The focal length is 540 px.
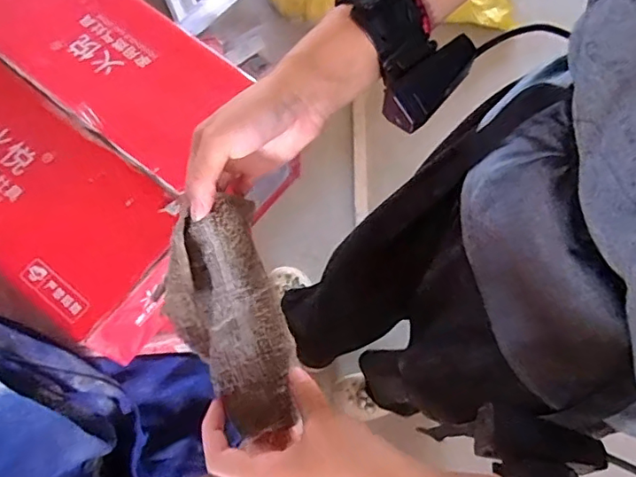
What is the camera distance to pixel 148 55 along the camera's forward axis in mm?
582

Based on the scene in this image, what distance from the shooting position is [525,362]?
0.370 m

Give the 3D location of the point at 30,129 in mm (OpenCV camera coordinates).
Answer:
(-286, -109, 541)

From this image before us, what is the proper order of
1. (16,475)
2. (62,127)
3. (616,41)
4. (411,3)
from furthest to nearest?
(62,127) > (16,475) > (411,3) > (616,41)

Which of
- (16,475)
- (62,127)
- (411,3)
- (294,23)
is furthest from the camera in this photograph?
(294,23)

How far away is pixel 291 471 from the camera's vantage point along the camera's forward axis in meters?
0.311

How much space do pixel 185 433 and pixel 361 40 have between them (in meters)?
0.519

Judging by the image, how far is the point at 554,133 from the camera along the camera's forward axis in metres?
0.366

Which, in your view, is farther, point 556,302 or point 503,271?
point 503,271

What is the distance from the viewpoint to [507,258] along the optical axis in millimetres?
383

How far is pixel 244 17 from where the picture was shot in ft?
5.135

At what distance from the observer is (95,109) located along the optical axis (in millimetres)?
555

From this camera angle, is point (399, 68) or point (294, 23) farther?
point (294, 23)

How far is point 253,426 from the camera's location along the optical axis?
35.5 cm

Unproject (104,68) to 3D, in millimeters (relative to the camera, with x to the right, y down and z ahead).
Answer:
(-223, -178, 570)

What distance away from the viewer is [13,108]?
0.548 m

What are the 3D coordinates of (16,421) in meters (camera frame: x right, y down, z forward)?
(-0.222, 0.135, 0.400)

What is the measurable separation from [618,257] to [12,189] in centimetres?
51.2

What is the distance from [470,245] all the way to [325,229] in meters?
0.953

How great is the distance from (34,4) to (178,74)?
0.172 meters

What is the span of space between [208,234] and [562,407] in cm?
26.3

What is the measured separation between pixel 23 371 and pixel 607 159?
48.3 cm

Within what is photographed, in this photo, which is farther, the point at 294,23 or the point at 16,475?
the point at 294,23
